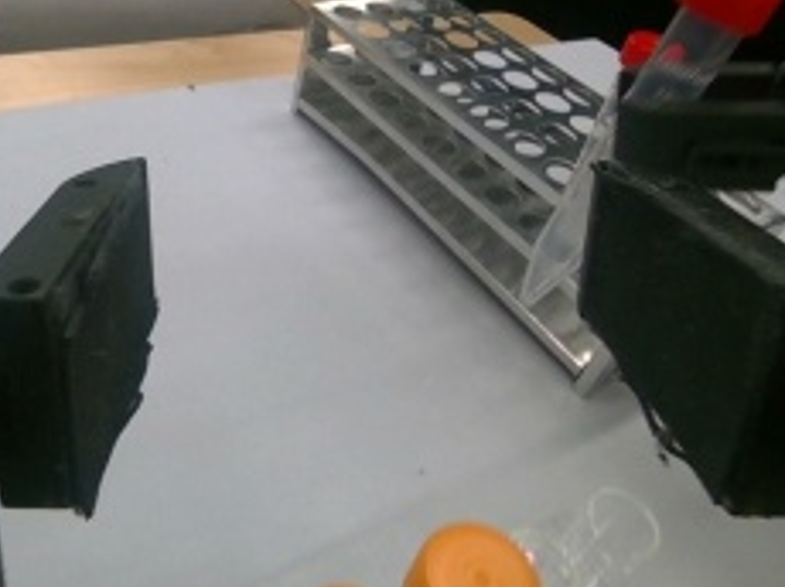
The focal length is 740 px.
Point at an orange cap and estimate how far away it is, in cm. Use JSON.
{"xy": [472, 571], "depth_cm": 11.9}
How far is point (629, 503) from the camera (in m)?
0.279
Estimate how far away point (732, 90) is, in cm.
20.3
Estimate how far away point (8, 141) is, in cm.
39.5
